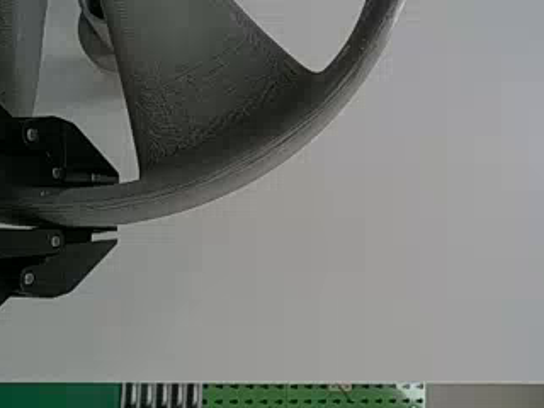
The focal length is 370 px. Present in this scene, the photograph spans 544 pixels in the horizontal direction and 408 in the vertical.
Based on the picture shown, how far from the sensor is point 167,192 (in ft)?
0.406

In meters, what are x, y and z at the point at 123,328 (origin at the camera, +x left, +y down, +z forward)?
(0.135, 0.114, 0.329)

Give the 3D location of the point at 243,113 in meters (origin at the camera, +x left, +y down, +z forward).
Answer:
(0.011, -0.037, 0.149)

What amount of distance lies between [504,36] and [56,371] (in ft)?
1.834

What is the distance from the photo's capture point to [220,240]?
345 millimetres

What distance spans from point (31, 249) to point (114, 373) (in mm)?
269

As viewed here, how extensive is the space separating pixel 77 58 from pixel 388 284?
1.207 ft

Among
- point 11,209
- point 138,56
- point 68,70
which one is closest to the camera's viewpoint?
point 11,209

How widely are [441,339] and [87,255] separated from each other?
35.4 centimetres

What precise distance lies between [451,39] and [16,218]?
425 mm

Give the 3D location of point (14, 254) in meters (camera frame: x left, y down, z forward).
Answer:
(0.072, 0.014, 0.100)

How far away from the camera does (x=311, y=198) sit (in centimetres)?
35.9

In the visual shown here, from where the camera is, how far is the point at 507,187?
38.8 cm

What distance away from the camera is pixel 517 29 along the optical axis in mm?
402

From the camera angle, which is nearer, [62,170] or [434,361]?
[62,170]

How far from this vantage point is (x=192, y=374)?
0.335m

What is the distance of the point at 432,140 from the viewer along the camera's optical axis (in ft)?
1.247

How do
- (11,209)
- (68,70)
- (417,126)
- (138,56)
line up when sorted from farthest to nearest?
(417,126) → (68,70) → (138,56) → (11,209)

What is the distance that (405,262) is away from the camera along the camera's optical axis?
368 millimetres

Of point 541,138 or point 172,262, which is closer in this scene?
point 172,262

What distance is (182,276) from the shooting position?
33.9 centimetres

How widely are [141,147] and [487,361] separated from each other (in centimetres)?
39.7
